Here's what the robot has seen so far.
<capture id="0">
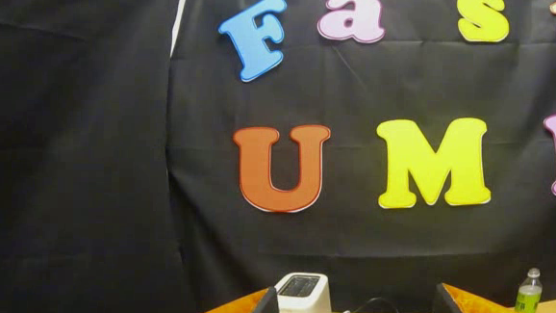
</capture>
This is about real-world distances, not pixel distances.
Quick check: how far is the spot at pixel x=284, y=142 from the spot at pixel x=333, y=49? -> Going straight from the spot at pixel x=284, y=142 to the spot at pixel x=333, y=49 covers 37.0 cm.
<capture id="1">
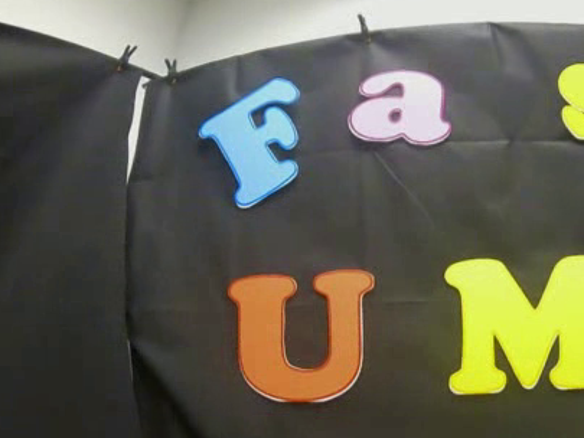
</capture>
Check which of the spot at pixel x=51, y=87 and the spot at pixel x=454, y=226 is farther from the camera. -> Out of the spot at pixel x=51, y=87 and the spot at pixel x=454, y=226, the one further from the camera is the spot at pixel x=51, y=87.
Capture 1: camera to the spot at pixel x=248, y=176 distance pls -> The scene depth at the spot at pixel x=248, y=176 is 107.6 cm.
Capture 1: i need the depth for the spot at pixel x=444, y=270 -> The spot at pixel x=444, y=270 appears at a camera distance of 84.2 cm.
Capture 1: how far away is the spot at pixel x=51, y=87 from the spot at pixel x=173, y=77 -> Between the spot at pixel x=173, y=77 and the spot at pixel x=51, y=87, the distance is 39.7 cm.
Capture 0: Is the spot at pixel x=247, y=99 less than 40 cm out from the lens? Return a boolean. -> false
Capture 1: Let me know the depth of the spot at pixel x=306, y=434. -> The camera's distance to the spot at pixel x=306, y=434 comes out to 81.4 cm.
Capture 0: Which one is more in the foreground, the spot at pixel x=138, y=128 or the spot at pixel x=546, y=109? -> In the comparison between the spot at pixel x=138, y=128 and the spot at pixel x=546, y=109, the closer to the camera is the spot at pixel x=546, y=109.
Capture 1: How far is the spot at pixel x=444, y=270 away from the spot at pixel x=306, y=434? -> The distance of the spot at pixel x=444, y=270 from the spot at pixel x=306, y=434 is about 46.1 cm.
